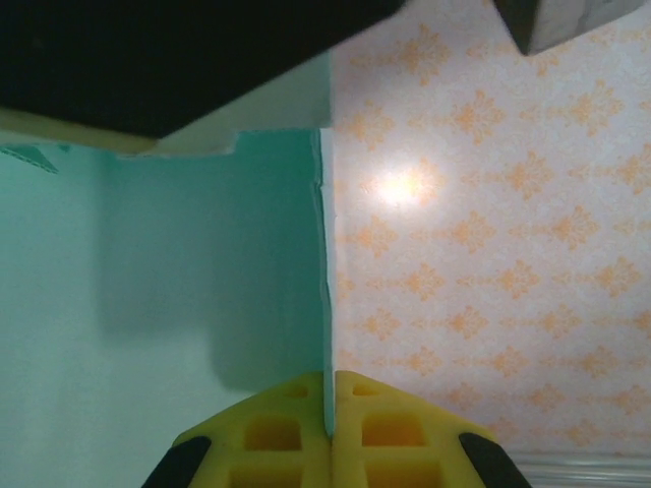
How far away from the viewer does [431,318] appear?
0.569 meters

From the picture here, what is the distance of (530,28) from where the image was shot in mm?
75

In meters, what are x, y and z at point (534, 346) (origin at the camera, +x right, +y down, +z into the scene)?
(0.295, 0.152, 0.568)

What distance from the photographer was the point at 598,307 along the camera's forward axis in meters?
0.529

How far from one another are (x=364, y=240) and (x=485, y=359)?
10.38 inches

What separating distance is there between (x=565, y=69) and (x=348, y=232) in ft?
0.991

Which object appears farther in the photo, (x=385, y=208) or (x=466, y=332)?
(x=466, y=332)

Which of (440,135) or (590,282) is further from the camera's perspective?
(590,282)

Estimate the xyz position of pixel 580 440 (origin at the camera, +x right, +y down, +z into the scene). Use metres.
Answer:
(0.403, 0.321, 0.632)

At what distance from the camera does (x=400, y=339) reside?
1.938 ft

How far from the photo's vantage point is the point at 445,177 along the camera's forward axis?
0.481m

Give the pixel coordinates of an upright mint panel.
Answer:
(204,286)

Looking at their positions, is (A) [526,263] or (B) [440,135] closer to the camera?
(B) [440,135]

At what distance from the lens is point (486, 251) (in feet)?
1.693

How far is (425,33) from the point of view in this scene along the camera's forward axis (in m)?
0.417

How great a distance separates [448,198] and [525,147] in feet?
0.338

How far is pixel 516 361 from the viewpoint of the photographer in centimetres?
58.4

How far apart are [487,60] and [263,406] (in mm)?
451
